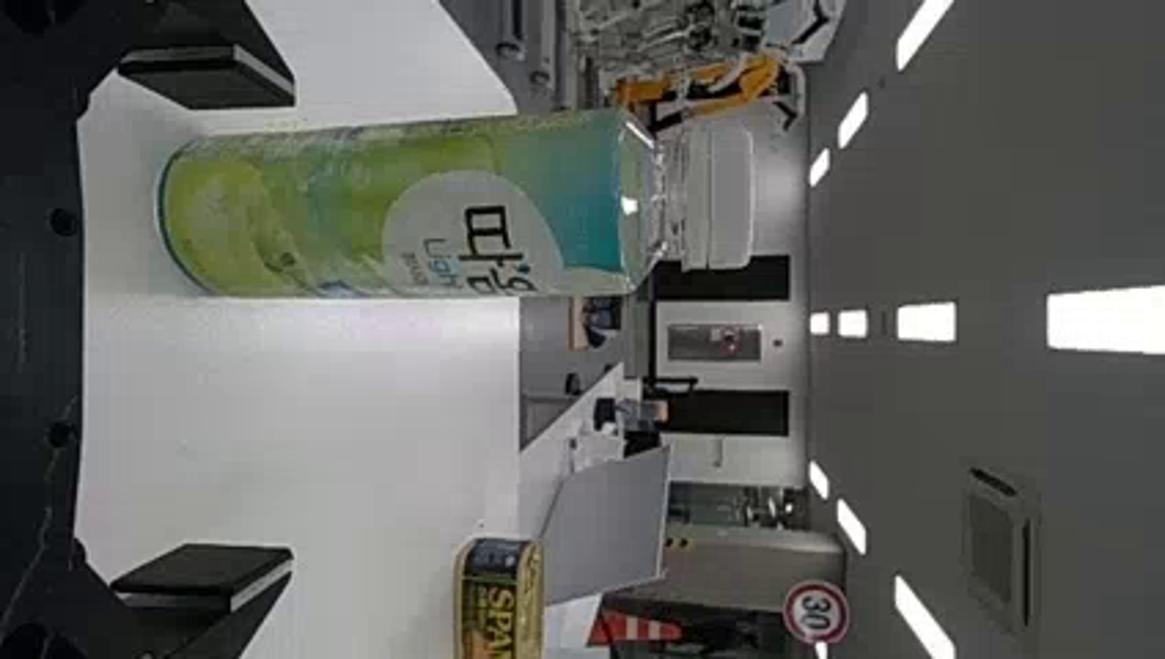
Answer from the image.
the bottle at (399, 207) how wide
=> 5.5cm
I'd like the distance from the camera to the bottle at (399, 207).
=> 17.8cm
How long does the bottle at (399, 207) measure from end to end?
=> 16.6cm
